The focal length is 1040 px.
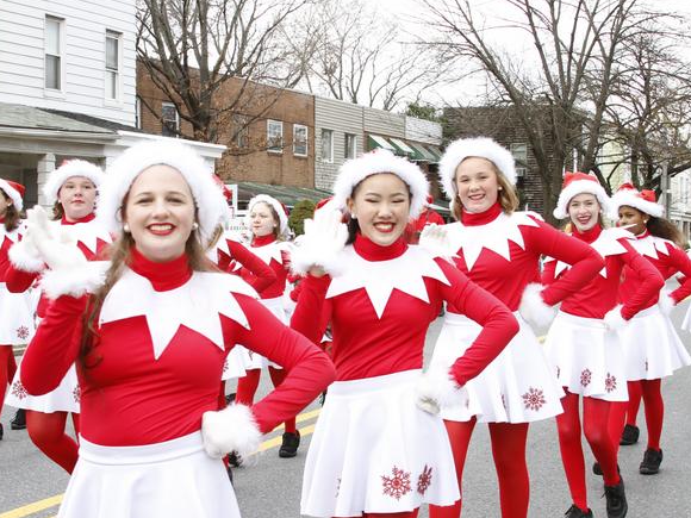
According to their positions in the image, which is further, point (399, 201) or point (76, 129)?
point (76, 129)

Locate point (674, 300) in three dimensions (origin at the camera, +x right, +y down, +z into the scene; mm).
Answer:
(2579, 327, 8212)

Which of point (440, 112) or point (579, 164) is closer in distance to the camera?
point (579, 164)

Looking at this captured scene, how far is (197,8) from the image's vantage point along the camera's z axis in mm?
30061

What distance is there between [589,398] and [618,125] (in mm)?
33259

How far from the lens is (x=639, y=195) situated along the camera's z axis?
7.86 metres

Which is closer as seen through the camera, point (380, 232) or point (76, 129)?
point (380, 232)

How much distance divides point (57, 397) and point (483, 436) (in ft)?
14.6

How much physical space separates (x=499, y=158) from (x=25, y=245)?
9.23 ft

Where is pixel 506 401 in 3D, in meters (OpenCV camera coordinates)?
(0.74, 0.66, 4.78)

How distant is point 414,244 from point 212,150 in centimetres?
2156

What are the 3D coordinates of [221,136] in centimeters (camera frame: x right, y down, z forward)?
(-392, -386, 3270)

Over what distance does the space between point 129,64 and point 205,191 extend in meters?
23.0

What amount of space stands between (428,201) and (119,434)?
185 cm

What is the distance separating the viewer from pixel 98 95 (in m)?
24.1

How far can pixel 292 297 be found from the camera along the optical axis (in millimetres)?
9260

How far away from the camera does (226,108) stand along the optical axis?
31.7 meters

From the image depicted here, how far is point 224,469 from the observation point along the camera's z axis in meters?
2.97

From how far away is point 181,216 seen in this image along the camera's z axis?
2988 millimetres

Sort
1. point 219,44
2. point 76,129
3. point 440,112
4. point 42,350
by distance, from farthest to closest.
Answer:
point 440,112 → point 219,44 → point 76,129 → point 42,350

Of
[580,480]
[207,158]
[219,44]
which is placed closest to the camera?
[580,480]

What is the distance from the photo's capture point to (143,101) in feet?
104

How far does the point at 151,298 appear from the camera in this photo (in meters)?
2.97
